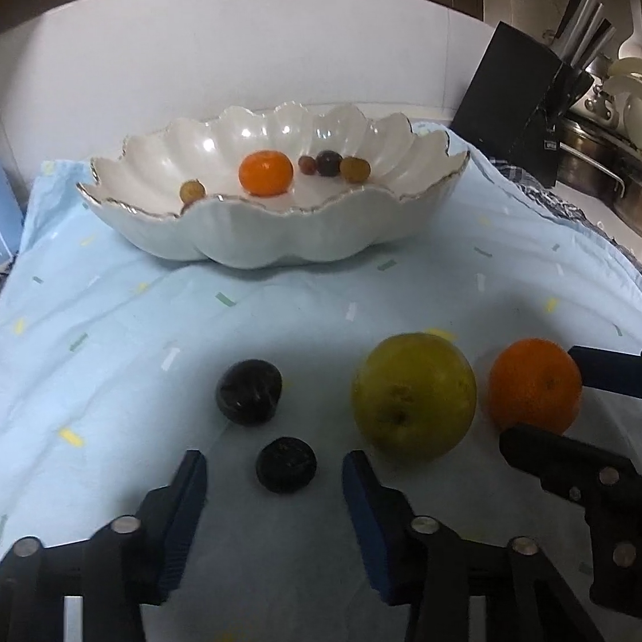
If the robot picked up the white bowl at (x=324, y=218), which way would it have to carry it in the image to reach the small dark fruit at (x=248, y=394), down or up?
down
in the photo, does the pale blue cloth at (x=273, y=629) have to go down or up to get to the white bowl at (x=324, y=218)?
up
Would the small dark fruit at (x=248, y=394) be too wide for fingers opened to 4.1 centimeters?
Nope
